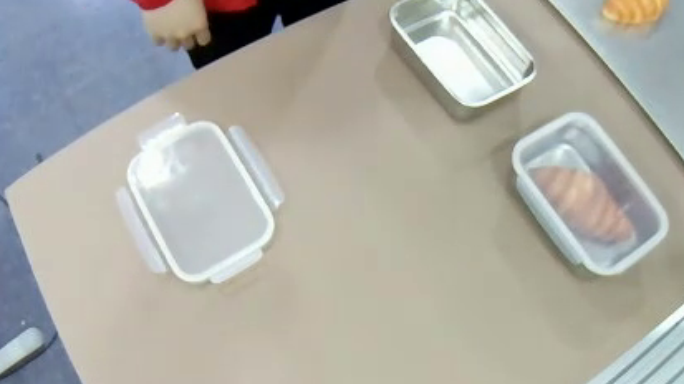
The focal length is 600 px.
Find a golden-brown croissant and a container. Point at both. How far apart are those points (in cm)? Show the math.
Golden-brown croissant: pixel (575, 192), depth ≈ 72.3 cm
Container: pixel (451, 38), depth ≈ 78.0 cm
Offset across the image ≈ 26.9 cm
Depth offset = 78.0 - 72.3 = 5.7 cm
Distance = √(offset across the image² + depth offset²) = √(26.9² + 5.7²) = 27.5 cm
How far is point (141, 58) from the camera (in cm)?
167.2
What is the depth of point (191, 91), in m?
0.701
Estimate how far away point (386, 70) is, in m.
0.750
